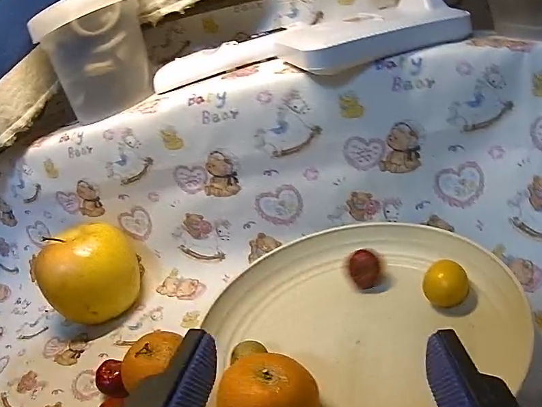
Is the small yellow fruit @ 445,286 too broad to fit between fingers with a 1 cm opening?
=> yes
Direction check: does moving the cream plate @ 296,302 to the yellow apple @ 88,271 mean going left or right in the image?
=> left
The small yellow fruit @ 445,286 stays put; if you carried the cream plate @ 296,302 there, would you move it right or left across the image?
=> right
